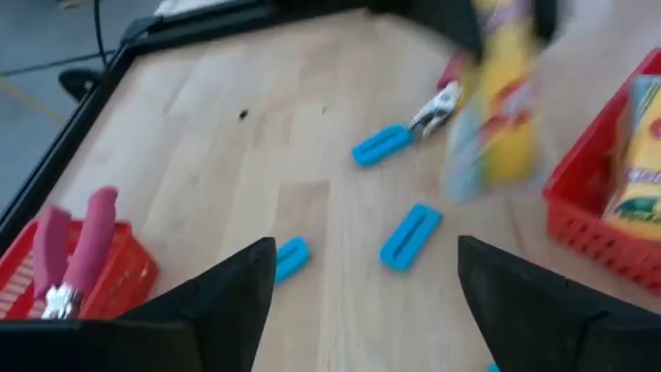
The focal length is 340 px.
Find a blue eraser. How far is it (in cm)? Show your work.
Location: (403, 248)
Endpoints: (389, 267), (430, 207)
Span in pixels = sqrt((430 - 389)^2 + (267 - 207)^2) = 73 px
True span: about 5.5 cm
Distance = focal length * true span / span in pixels = 340 * 5.5 / 73 = 25.6 cm
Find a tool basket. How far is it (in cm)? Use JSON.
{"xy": [122, 287], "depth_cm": 24.8}
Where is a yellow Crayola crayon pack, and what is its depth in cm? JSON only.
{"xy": [632, 215], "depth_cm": 16.7}
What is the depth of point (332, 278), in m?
0.247
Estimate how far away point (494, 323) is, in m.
0.086
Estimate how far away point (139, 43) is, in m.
0.519
